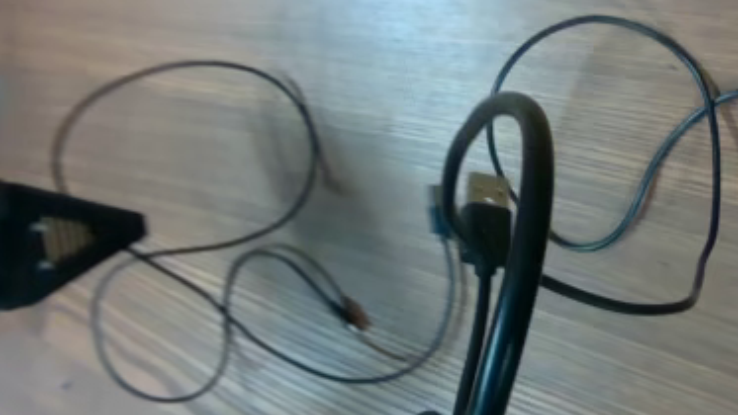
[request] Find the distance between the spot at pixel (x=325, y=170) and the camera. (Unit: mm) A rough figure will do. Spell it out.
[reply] four hundred forty-one millimetres
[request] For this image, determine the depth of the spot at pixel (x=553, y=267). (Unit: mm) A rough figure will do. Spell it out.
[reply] three hundred forty-six millimetres
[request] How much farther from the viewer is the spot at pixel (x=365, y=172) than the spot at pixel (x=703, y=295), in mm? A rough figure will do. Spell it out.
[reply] one hundred twenty-four millimetres
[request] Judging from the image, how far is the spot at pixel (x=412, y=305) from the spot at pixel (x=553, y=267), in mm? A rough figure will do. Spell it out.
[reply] ninety-nine millimetres
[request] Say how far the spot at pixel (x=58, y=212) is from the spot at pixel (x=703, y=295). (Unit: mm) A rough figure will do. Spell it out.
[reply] three hundred forty-five millimetres
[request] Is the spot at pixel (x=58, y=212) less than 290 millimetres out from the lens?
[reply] no
